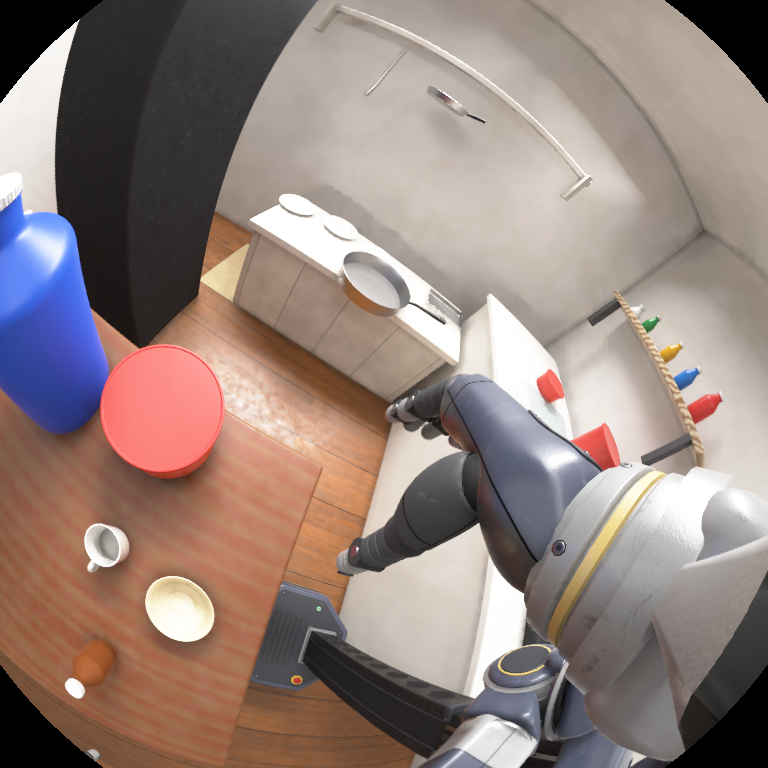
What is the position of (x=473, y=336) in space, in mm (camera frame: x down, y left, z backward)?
(-280, -527, -1618)

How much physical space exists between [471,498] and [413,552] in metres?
0.042

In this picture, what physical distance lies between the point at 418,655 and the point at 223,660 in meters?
0.649

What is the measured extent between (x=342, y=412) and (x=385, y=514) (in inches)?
26.94

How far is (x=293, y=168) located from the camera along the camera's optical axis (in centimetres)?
157.6

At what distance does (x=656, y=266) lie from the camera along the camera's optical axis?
4.407 ft

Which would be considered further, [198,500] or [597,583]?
[198,500]

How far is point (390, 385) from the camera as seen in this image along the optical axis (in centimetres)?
187.9

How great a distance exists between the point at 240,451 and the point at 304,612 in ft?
2.661

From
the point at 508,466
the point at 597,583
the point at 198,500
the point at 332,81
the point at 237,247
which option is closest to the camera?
the point at 597,583

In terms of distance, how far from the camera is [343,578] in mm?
1251

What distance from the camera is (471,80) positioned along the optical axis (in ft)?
3.047

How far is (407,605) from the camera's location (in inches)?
33.67

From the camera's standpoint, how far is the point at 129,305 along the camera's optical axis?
863mm

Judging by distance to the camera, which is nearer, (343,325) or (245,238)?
(343,325)

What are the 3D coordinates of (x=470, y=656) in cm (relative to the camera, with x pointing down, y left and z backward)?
(77.9, -24.7, -52.8)

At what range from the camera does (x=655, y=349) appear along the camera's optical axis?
100.7 centimetres

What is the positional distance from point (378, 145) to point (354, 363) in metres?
1.461

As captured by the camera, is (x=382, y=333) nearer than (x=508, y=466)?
No

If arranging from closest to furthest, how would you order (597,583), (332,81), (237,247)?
(597,583)
(332,81)
(237,247)

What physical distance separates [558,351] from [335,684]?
2487mm

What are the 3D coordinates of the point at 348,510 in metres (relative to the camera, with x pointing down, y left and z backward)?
(0.698, 0.196, -1.470)

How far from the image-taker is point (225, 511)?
1.682 feet
